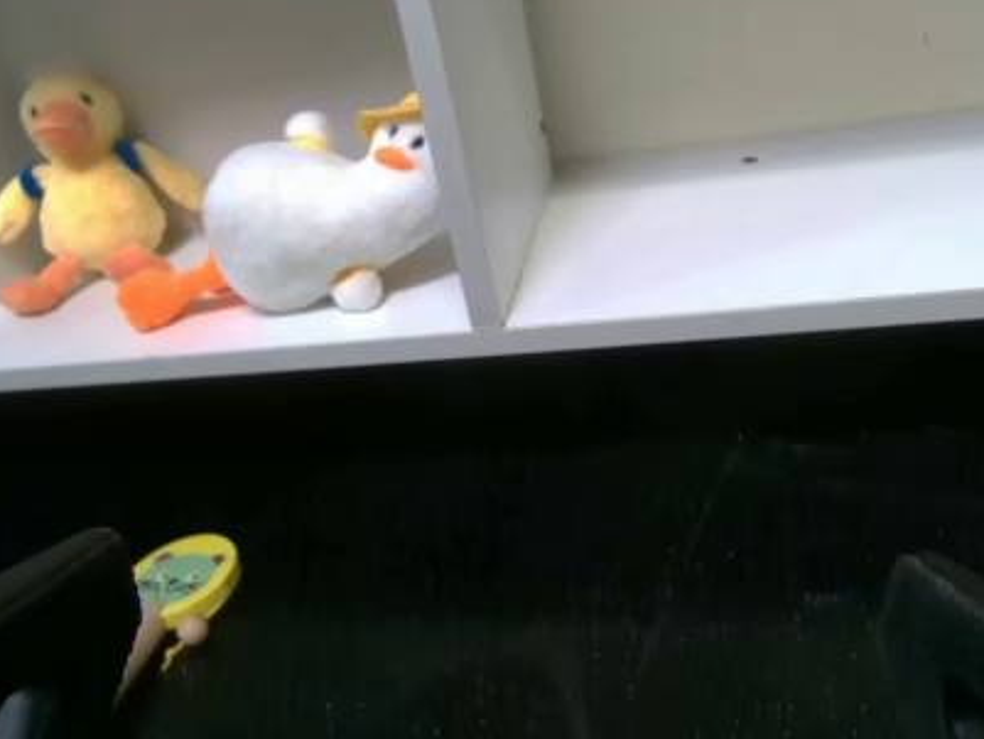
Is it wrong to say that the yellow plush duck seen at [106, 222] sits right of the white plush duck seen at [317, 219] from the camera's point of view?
Yes
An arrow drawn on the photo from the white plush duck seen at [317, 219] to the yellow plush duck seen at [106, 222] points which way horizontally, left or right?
Left
